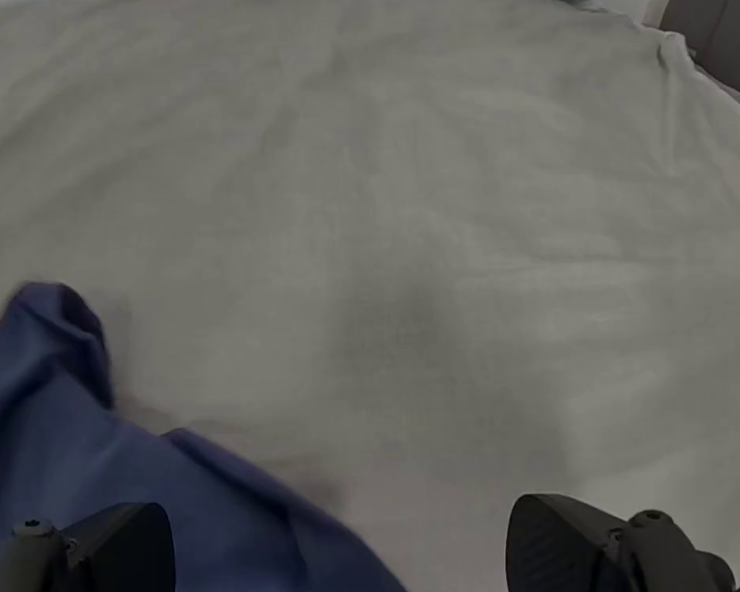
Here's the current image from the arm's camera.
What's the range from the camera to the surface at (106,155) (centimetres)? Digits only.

24.2

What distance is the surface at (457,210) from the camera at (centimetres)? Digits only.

23.4

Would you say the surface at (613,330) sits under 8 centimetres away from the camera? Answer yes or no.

no

